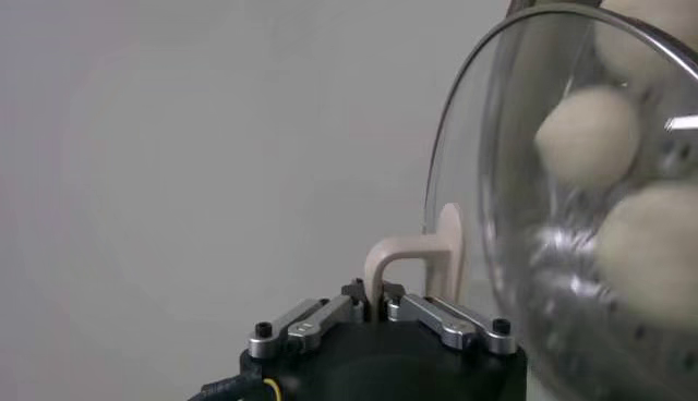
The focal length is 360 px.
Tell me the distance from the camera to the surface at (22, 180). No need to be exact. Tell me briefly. Roughly 0.53 m.
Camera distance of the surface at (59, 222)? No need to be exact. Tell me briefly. Roughly 0.55 m from the viewpoint.
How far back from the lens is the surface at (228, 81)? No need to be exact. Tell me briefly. Somewhere near 0.50 m.
